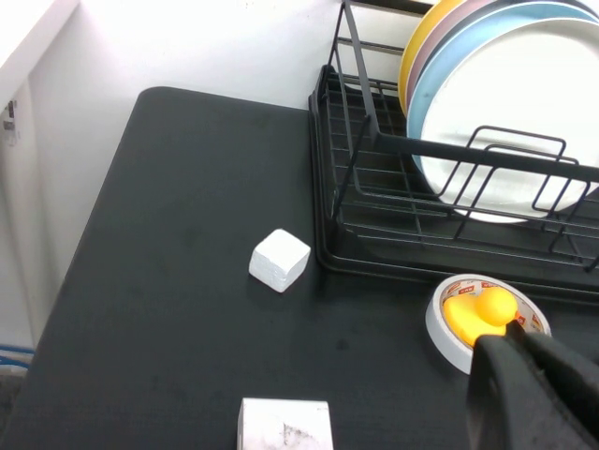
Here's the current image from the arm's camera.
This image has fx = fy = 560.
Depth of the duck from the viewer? 444 millimetres.
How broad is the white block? About 44 millimetres across.
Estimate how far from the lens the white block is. 447 millimetres, roughly.
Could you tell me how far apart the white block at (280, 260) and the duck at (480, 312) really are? Best guess: 162 millimetres.
